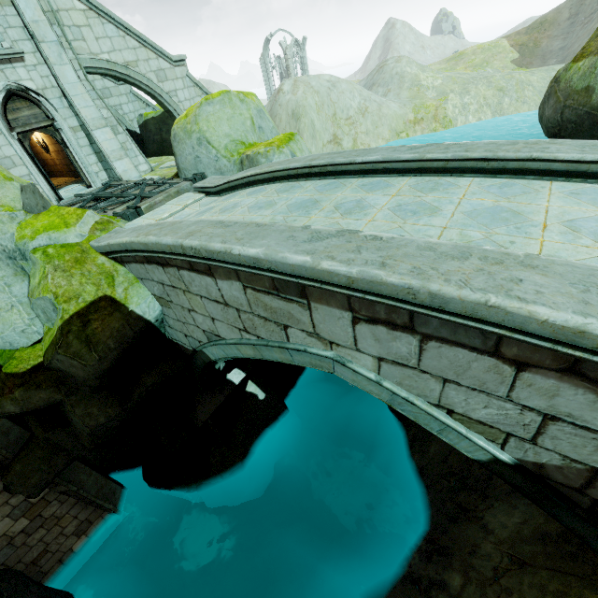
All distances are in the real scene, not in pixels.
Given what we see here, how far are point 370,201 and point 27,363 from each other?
729 centimetres

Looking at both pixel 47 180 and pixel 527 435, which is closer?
pixel 527 435

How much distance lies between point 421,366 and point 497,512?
18.9 feet

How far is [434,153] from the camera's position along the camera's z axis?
179 inches

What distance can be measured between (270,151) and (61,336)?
21.7 feet

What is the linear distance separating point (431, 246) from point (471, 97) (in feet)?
160

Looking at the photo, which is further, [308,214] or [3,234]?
[3,234]

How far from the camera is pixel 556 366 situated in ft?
7.13

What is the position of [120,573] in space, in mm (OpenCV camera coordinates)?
(-5704, 8742, 9531)

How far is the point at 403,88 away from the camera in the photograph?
136 feet

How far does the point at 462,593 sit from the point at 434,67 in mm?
64284

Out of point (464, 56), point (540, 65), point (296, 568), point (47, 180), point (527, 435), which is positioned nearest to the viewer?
point (527, 435)

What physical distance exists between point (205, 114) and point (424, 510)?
1285 cm

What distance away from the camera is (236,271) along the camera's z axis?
3848 mm

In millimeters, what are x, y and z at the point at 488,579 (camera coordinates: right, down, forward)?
(3396, 5040, 5367)

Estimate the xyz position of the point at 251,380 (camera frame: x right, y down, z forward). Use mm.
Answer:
(-1583, 2743, 10031)

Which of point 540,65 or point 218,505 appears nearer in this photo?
point 218,505

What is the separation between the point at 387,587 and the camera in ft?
23.3

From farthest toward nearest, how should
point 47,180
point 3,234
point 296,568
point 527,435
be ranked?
point 47,180 > point 296,568 > point 3,234 > point 527,435

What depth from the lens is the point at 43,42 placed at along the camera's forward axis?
9.38 metres

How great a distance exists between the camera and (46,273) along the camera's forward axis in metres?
5.62

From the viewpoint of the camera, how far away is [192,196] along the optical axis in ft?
26.7

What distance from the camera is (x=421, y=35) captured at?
76.2 metres
